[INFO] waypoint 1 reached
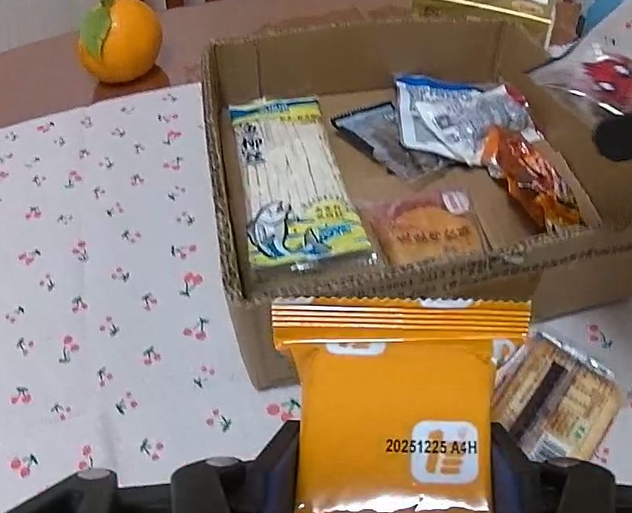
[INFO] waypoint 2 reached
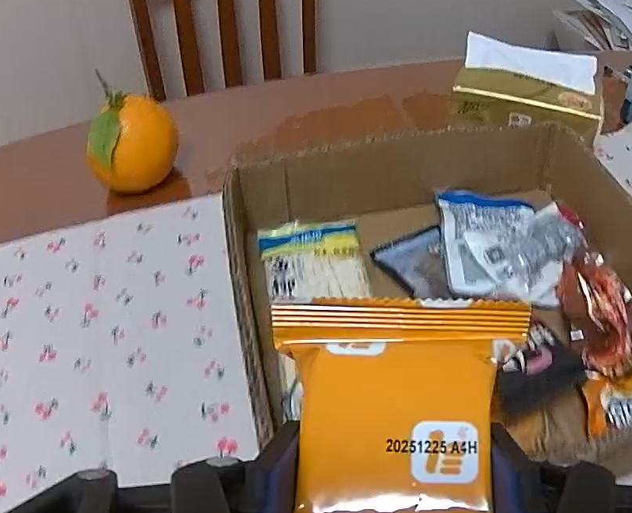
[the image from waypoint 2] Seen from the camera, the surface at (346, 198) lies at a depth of 420 millimeters.
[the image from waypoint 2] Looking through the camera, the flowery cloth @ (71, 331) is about 383 millimeters away.
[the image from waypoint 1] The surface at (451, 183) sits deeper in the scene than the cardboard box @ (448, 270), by 120 millimeters.
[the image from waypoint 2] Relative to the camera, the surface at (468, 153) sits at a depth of 416 millimeters.
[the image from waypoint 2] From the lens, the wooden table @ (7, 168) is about 540 millimeters away.
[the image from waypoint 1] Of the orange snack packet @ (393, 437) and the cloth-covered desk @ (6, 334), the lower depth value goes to the orange snack packet.
